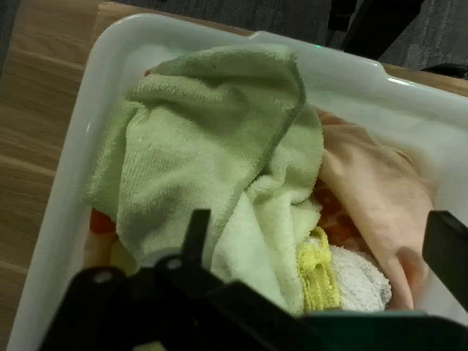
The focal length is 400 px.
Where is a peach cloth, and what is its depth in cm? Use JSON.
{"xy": [379, 182], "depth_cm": 26.3}
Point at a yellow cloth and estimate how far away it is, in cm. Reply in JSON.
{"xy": [318, 275], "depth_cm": 23.4}
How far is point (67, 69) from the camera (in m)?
0.617
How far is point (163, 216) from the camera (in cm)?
23.4
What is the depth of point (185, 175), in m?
0.226
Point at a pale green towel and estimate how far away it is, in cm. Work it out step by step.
Location: (216, 150)
Edge pixels: (102, 147), (314, 184)
Span in the image = √((314 - 102)² + (184 - 147)²) = 215 px
Real span ≈ 14.0 cm
Distance from the camera = focal length · real span / span in the image = 400 · 14.0 / 215 = 26.0 cm
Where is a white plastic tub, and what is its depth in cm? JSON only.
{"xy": [75, 134], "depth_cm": 24.5}
